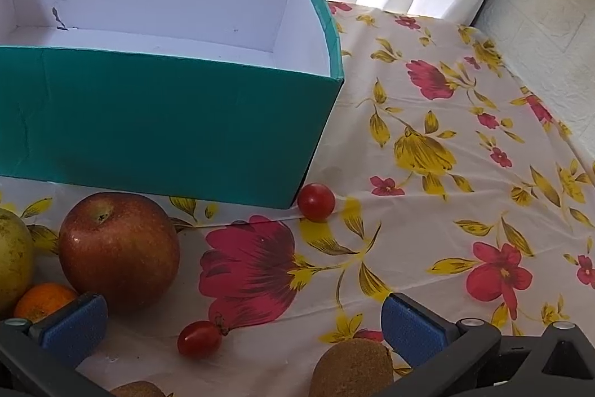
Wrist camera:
<question>Set the gripper width for the cherry tomato: how wide is it? Report lengths in m. No need to be exact.</question>
<answer>About 0.02m</answer>
<question>For the flowered tablecloth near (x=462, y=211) and the red apple, whose distance to the camera is larger?</question>
<answer>The flowered tablecloth</answer>
